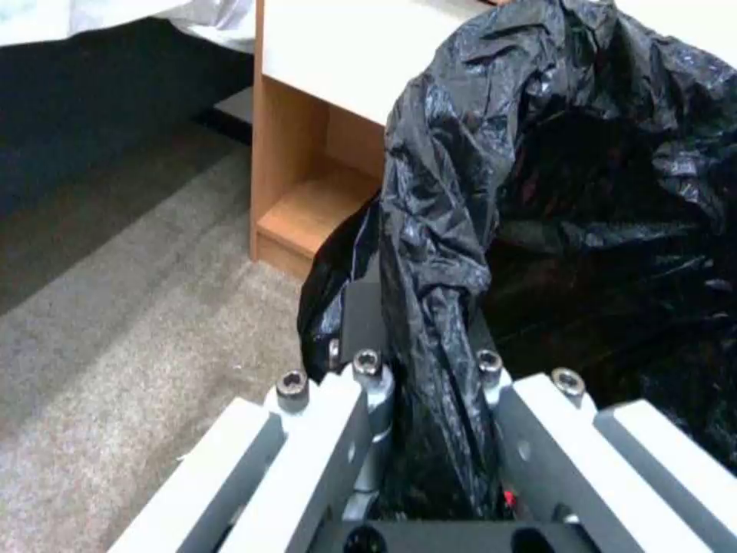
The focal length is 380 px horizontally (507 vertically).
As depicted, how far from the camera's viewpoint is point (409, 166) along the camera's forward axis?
112mm

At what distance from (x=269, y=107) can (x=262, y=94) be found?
0.093ft

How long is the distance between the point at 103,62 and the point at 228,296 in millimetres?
310

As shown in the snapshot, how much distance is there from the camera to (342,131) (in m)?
0.886

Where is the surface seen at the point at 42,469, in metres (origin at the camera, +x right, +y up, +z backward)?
(-0.375, -0.169, -0.430)

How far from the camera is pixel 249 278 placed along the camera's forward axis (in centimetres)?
69.5

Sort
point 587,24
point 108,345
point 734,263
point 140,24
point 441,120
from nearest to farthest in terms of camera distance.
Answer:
point 441,120 → point 587,24 → point 734,263 → point 140,24 → point 108,345

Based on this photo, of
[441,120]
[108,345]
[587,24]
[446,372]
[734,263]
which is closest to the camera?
[446,372]

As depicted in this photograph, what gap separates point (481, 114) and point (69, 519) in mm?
520

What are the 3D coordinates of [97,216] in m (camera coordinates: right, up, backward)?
(-0.515, 0.084, -0.711)

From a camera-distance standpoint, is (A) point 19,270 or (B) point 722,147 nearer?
(B) point 722,147

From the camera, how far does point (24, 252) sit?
0.618 m

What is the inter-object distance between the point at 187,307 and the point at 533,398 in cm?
63.6

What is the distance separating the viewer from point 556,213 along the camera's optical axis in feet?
0.568

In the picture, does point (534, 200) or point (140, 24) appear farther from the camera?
point (140, 24)

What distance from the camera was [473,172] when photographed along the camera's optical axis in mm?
112

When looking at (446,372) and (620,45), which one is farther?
(620,45)

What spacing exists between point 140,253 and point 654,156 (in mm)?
741

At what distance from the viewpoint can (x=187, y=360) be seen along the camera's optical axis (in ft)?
1.837

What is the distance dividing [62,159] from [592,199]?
56.0 centimetres

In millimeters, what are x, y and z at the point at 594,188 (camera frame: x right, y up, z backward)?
(101, 29, -165)

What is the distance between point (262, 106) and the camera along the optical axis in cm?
59.1

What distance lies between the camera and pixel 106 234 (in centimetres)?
68.5
